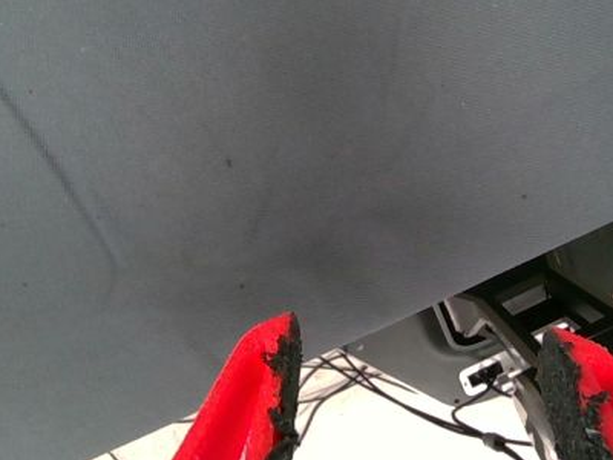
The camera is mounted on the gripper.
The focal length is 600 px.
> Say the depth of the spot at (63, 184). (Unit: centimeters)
roughly 18.7 centimeters
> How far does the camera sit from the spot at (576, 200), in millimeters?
roughly 211 millimeters
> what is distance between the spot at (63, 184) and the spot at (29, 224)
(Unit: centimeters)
roughly 1.7 centimeters
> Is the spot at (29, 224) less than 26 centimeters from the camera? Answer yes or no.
yes
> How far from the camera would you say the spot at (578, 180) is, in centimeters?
roughly 20.7 centimeters
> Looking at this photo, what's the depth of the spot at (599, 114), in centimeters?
roughly 19.8 centimeters
